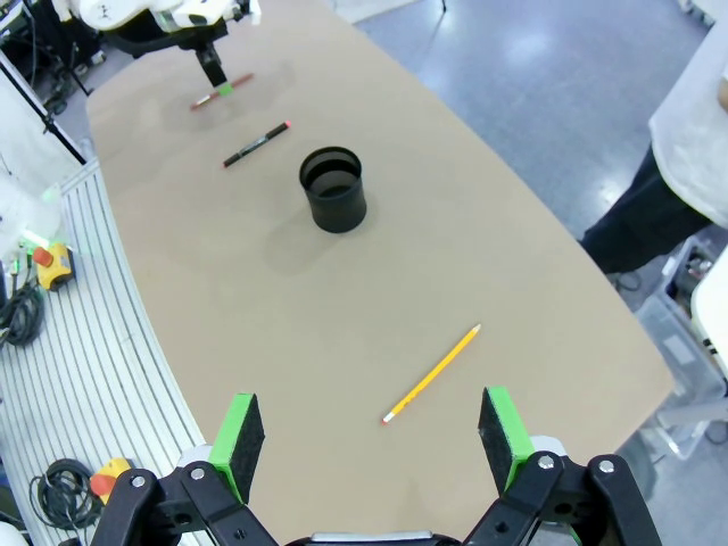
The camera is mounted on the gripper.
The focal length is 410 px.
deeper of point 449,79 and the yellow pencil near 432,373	Point 449,79
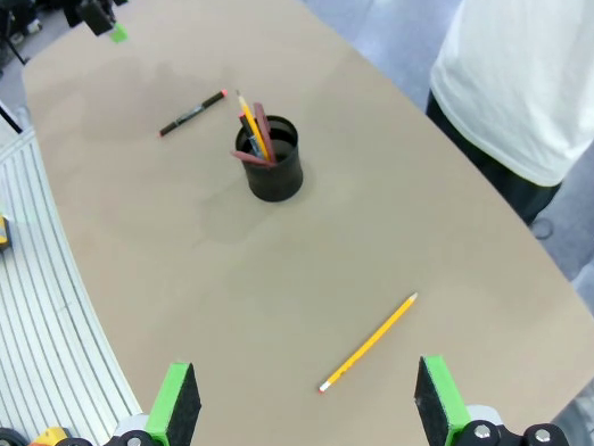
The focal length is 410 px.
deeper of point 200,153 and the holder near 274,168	Point 200,153
